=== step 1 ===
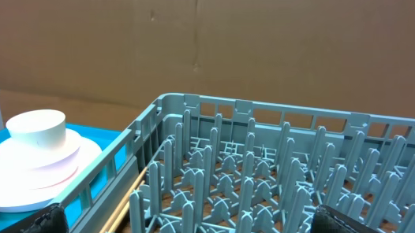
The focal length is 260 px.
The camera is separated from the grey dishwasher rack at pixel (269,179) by 40.2 cm.
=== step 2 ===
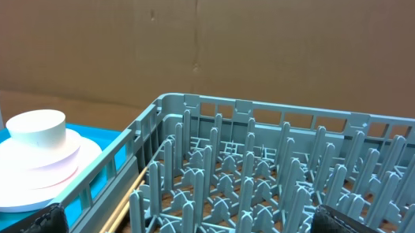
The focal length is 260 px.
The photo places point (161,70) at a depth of 62.0 cm.
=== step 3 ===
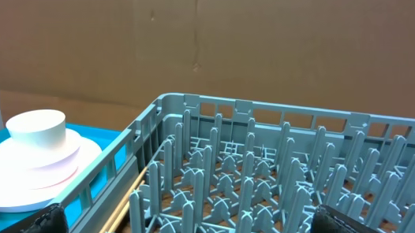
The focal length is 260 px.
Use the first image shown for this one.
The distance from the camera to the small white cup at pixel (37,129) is 32.9 cm.
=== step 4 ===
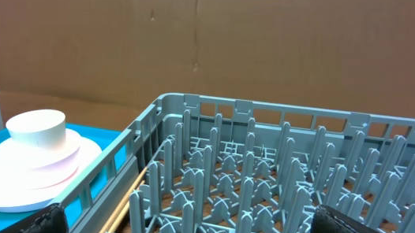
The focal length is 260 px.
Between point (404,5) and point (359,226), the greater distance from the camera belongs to point (404,5).
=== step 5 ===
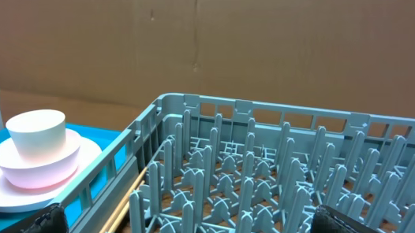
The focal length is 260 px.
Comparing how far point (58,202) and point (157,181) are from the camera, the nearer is point (58,202).
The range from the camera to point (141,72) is 63.4 cm.
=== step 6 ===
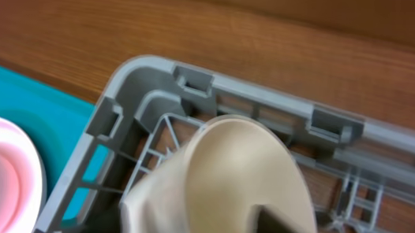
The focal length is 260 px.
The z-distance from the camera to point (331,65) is 27.6 cm.
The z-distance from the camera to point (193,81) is 18.1 cm.
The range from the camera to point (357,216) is 21.9 cm.
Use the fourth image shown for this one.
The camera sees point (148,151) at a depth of 41.4 cm.
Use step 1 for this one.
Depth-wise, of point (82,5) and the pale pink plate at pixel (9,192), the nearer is the pale pink plate at pixel (9,192).
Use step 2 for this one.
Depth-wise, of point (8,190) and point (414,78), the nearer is point (8,190).
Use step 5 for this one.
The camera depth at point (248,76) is 58.2 cm.
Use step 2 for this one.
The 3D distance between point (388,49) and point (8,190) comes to 67.5 cm.
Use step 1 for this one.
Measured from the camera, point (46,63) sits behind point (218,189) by 33.5 cm.
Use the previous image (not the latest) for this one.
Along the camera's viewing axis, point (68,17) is 62.1 cm out.
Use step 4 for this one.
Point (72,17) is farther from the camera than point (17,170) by 30.0 cm.
